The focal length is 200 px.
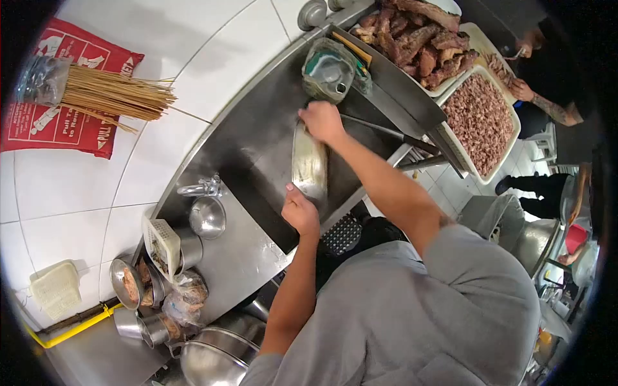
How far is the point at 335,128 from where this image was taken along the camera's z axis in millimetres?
400

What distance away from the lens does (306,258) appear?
16.14 inches

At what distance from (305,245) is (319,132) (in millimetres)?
244

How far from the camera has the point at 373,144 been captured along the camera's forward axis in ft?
2.312

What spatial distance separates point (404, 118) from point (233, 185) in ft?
2.045

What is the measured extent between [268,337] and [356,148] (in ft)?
1.385

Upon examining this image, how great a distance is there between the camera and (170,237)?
46.8 centimetres

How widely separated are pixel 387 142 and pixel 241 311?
917 mm

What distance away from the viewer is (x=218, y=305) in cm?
64.8

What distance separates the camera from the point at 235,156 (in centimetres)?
67.2

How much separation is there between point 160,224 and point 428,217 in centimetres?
67.1

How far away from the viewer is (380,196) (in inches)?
13.91

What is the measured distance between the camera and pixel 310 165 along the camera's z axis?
42.7cm

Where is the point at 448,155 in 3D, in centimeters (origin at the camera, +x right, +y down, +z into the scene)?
(43.8, -11.8, 46.5)

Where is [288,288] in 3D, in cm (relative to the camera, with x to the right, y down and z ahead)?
(-2.7, 19.4, 37.8)

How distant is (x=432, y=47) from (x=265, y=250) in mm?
780

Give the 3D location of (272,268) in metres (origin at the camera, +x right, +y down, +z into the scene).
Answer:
(-0.093, 0.235, 0.598)

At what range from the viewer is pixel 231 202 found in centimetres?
62.2
